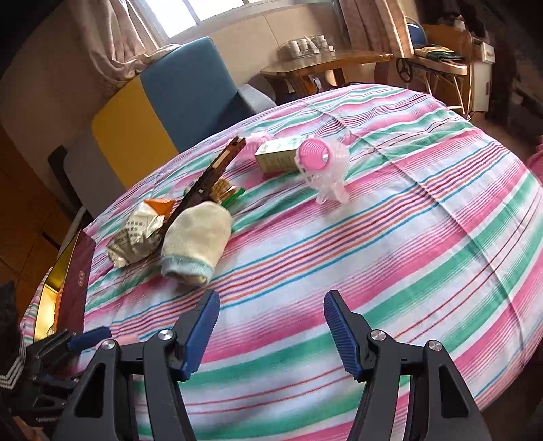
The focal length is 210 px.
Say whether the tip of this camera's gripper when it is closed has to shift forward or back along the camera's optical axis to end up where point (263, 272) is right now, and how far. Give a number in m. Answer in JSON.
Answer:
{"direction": "forward", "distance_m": 0.037}

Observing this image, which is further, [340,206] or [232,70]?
[232,70]

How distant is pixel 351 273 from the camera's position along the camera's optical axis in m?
0.140

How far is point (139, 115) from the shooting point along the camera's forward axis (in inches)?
28.14

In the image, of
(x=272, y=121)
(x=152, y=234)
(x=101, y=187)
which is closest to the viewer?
(x=152, y=234)

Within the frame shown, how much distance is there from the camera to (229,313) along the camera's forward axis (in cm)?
15.3

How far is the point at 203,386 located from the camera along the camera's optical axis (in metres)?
0.121

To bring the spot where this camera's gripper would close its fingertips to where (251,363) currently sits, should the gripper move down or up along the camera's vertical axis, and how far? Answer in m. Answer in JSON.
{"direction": "down", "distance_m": 0.048}

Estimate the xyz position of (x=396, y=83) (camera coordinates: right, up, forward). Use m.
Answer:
(0.867, 1.069, 0.943)

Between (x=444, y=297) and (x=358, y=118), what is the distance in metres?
0.277

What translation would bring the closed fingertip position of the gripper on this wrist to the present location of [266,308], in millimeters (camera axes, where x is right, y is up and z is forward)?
(-4, -15, 17)

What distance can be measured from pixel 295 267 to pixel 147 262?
19.8 cm

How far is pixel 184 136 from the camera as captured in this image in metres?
0.831

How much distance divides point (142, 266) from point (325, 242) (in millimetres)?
229

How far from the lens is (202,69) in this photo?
0.660 m

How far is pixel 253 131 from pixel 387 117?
0.232m

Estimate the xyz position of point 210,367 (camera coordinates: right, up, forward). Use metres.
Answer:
(-0.045, -0.096, 0.129)

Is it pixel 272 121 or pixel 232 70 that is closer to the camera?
pixel 272 121

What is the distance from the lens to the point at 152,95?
0.677 metres

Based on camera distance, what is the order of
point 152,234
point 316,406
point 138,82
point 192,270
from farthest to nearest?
1. point 138,82
2. point 152,234
3. point 192,270
4. point 316,406

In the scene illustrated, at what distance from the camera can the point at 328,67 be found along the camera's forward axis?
0.556 metres

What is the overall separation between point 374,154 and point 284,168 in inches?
4.27

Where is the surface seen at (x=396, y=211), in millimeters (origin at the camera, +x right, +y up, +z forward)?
(106, 22, 153)

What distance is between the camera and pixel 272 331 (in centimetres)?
13.3

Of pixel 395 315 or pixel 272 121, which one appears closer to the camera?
pixel 395 315

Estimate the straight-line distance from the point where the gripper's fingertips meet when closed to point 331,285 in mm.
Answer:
43

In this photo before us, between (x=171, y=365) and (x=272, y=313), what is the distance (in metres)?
0.090
